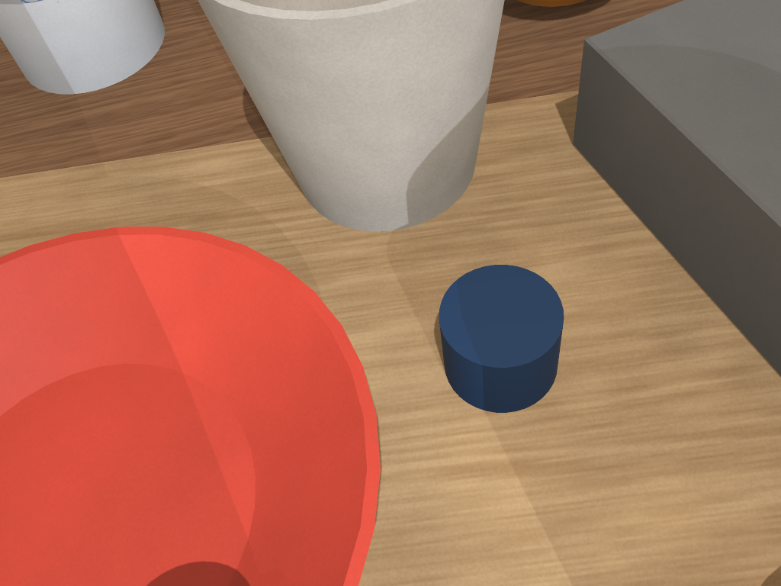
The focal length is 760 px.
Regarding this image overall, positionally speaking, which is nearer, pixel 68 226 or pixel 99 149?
pixel 68 226

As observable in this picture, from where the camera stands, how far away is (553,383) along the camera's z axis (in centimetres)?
19.9

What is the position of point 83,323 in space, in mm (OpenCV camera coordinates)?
(-88, 9, 216)

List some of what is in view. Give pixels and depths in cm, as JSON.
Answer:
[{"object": "cylinder", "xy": [501, 337], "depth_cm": 18.2}]

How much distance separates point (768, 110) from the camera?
19.0 cm

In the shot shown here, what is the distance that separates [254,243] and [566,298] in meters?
0.098

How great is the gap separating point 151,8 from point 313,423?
200mm

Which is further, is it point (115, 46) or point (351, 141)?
point (115, 46)

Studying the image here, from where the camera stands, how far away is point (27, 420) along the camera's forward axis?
0.207m

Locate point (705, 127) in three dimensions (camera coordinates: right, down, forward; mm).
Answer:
(79, -42, 189)

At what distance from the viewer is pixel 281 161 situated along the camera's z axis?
0.260 meters

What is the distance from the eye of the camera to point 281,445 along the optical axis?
0.189 m

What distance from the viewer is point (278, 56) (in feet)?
0.573

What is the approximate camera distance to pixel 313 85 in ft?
0.591

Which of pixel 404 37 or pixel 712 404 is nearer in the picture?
pixel 404 37

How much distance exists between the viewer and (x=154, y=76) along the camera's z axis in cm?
29.7

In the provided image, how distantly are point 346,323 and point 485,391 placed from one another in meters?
0.049

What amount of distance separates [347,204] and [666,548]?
0.412 ft
